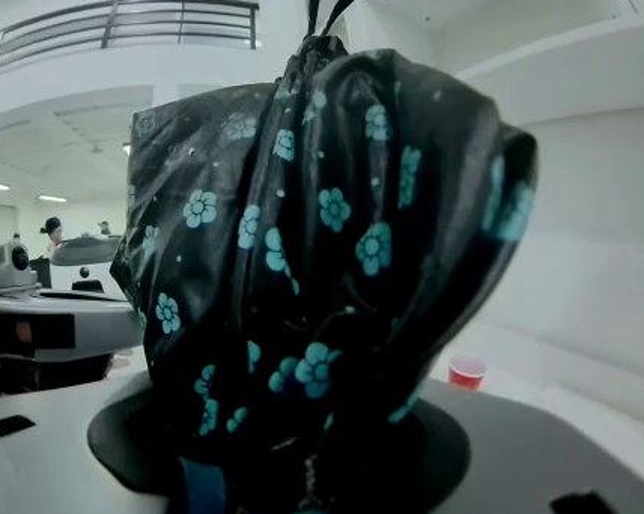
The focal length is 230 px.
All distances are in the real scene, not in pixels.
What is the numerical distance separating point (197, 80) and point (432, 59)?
2097mm

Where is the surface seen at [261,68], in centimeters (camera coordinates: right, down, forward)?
(-52.9, -190.8, 180.9)

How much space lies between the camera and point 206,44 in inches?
64.93

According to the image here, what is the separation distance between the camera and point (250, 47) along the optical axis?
1870mm

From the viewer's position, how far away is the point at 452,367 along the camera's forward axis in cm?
37.0

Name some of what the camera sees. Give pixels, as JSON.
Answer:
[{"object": "umbrella", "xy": [316, 284]}]

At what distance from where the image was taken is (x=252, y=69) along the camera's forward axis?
176.9cm

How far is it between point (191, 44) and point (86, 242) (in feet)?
7.06

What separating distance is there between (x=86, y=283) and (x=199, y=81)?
1.97 meters

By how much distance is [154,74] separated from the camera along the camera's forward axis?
1.33 meters

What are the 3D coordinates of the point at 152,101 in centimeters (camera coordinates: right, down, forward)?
(-143.5, -140.0, 139.0)

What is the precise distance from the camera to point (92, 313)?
80mm

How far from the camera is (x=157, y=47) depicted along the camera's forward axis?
127.7 cm

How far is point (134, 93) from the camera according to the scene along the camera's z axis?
1.39m
